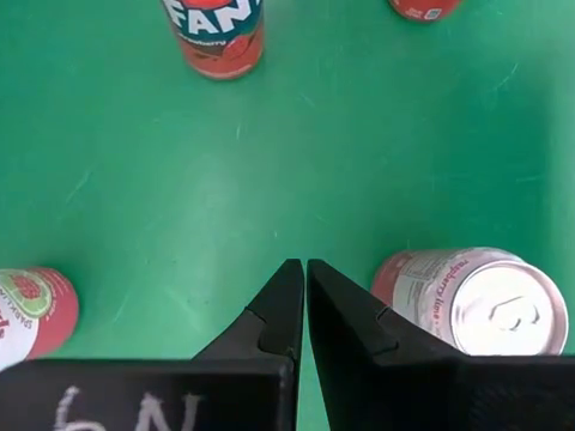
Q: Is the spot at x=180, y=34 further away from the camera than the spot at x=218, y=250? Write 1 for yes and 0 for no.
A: 0
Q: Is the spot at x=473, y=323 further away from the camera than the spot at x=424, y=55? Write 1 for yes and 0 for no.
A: 0
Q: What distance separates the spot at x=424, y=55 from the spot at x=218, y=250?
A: 0.230 m
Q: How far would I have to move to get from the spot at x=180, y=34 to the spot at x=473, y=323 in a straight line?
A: 0.236 m
